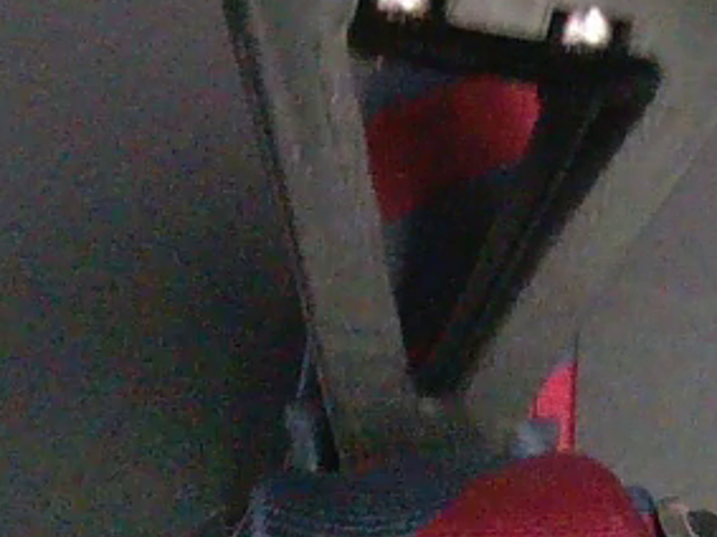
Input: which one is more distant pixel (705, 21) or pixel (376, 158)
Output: pixel (376, 158)
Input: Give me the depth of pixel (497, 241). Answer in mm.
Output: around 134 millimetres
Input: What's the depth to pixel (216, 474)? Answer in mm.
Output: around 143 millimetres
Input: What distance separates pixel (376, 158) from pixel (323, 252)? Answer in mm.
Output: around 54 millimetres
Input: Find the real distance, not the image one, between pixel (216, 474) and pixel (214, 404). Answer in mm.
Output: around 11 millimetres
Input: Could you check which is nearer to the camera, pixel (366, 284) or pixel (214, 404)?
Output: pixel (366, 284)
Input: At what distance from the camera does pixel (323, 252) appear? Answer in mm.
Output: around 112 millimetres
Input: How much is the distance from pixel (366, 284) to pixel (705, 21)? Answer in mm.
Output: around 48 millimetres
